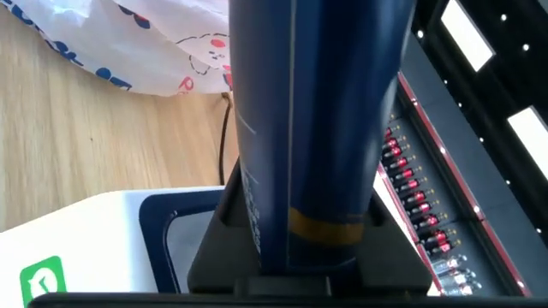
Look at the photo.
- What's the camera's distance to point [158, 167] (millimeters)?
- Its depth is about 219 millimeters.
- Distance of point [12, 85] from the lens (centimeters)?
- Roughly 13.6 centimeters from the viewpoint.
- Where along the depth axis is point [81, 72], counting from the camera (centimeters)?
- Estimated at 18.6 centimeters.
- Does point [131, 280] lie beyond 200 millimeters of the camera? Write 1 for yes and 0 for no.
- 0
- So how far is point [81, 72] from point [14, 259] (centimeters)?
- Roughly 13.2 centimeters in a straight line.
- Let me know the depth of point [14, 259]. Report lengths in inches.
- Point [14, 259] sits about 3.9 inches away.
